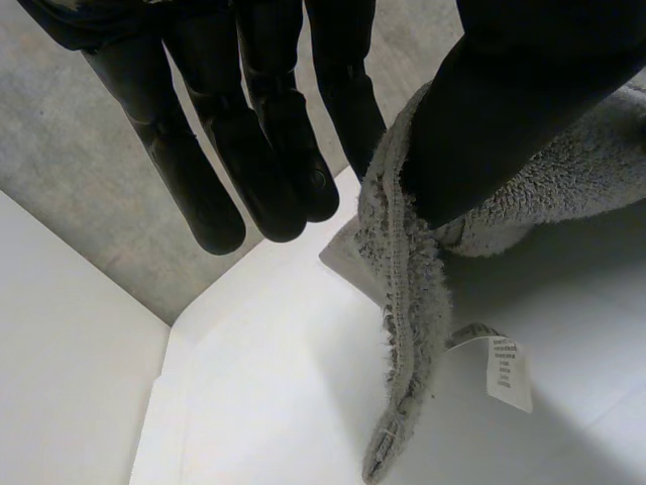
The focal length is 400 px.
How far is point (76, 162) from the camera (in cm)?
57.3
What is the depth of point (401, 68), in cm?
64.0
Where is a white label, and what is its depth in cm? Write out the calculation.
Position in the image: (512, 376)
Opposite edges: (486, 377), (528, 372)
Size in the image = √((528 - 486)² + (377 - 372)²) = 42 px
Actual size ≈ 2.1 cm
Distance = focal length · actual size / size in the image = 400 · 2.1 / 42 = 20.0 cm
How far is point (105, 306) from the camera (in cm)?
56.3
